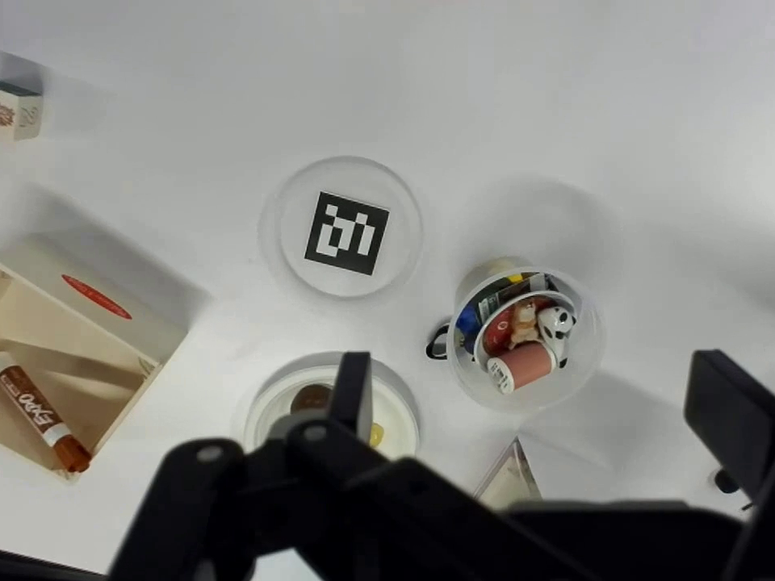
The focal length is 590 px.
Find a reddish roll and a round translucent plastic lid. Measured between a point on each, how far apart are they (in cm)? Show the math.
Reddish roll: pixel (528, 365), depth: about 43.3 cm
Round translucent plastic lid: pixel (345, 230), depth: about 46.8 cm
Gap in the image plane: about 17.2 cm
Depth gap = 46.8 - 43.3 = 3.5 cm
Total distance = sqrt(gap in the image plane^2 + depth gap^2) = sqrt(17.2^2 + 3.5^2) = 17.6 cm
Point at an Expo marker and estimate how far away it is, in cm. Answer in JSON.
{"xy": [37, 407], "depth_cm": 45.0}
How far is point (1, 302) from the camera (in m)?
0.463
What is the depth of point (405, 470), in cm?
9.6
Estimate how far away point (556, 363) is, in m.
0.445
